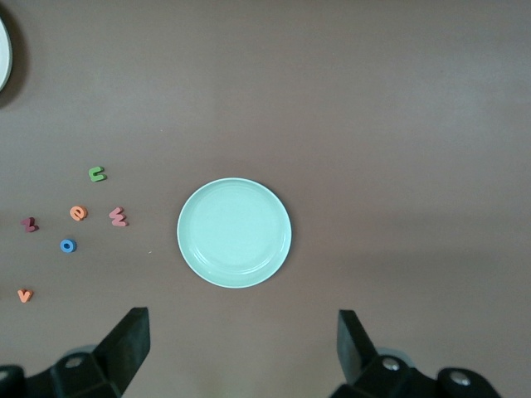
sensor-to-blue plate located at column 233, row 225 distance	57.6 centimeters
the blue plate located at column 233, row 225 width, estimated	19.9 centimeters
